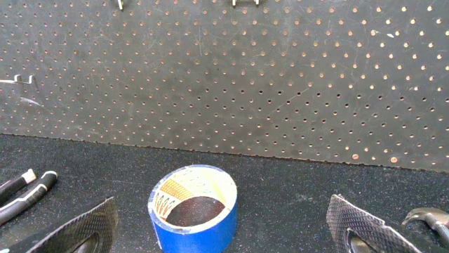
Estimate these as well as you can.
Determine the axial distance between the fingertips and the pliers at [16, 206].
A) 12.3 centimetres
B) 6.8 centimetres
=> A
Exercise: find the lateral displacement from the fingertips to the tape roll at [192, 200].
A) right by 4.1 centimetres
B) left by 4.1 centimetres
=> B
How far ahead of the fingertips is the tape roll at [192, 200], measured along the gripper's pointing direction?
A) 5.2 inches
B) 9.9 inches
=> A
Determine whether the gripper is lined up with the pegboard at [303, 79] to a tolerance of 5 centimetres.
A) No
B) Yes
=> A
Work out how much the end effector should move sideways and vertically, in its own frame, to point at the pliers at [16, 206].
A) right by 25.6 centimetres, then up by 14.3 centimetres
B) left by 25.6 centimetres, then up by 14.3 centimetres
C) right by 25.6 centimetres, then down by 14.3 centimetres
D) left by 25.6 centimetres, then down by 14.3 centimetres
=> D
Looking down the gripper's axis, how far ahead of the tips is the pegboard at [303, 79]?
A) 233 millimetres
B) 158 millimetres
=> A
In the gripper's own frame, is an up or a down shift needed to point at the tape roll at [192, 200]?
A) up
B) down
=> B
